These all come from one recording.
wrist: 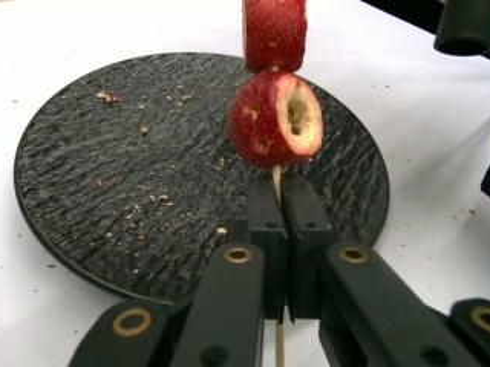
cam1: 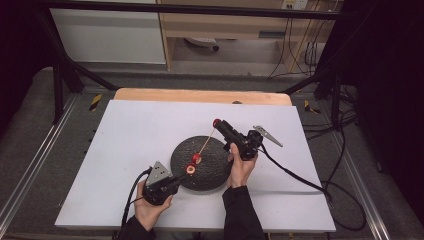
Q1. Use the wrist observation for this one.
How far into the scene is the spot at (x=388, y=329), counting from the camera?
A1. 52 mm

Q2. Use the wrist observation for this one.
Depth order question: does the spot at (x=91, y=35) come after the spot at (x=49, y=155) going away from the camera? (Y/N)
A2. Y

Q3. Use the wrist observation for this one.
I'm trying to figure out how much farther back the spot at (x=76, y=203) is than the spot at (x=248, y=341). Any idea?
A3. 108 mm

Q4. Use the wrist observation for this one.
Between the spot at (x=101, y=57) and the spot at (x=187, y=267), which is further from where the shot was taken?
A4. The spot at (x=101, y=57)

